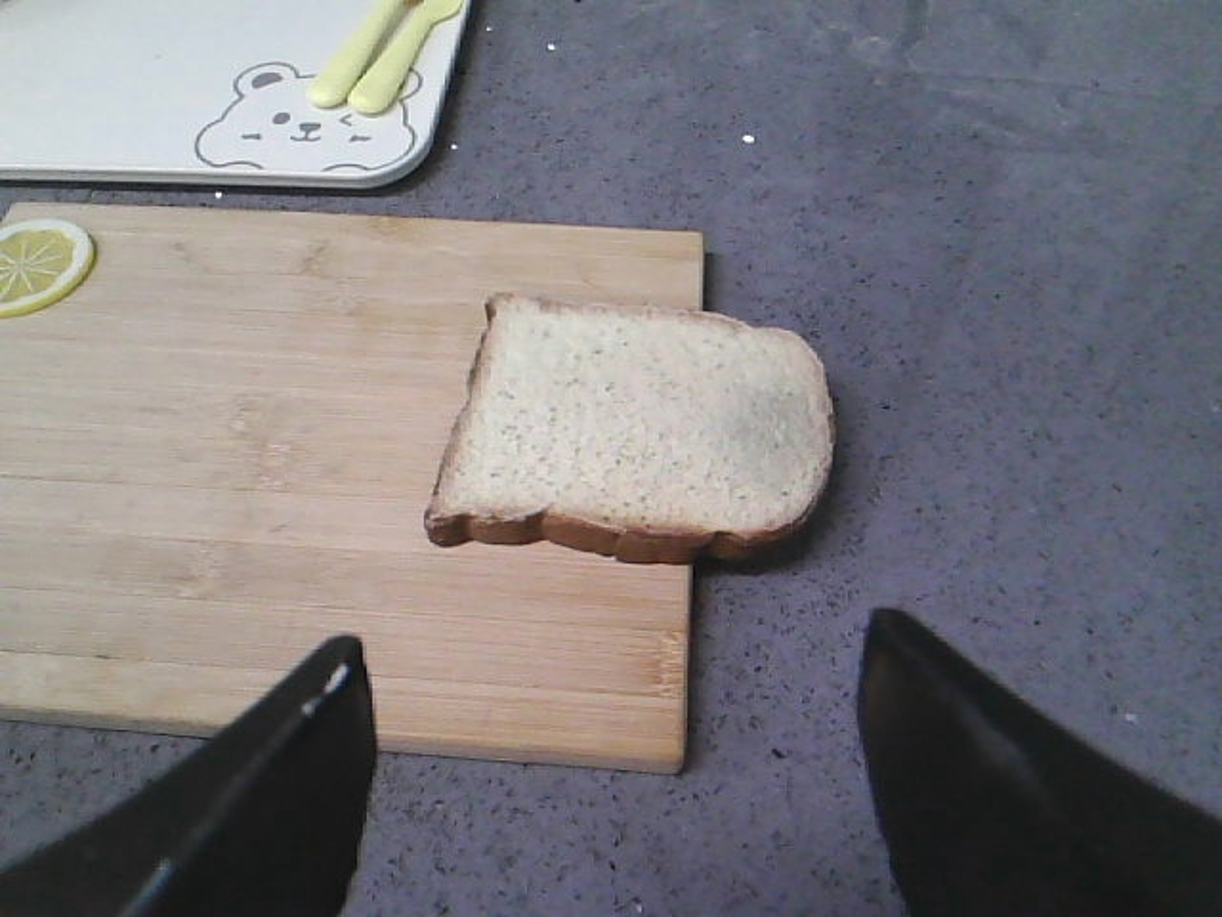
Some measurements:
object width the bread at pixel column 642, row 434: 13 cm
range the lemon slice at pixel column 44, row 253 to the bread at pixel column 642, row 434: 29 cm
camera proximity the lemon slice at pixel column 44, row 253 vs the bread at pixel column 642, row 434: the bread
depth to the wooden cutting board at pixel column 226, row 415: 37 cm
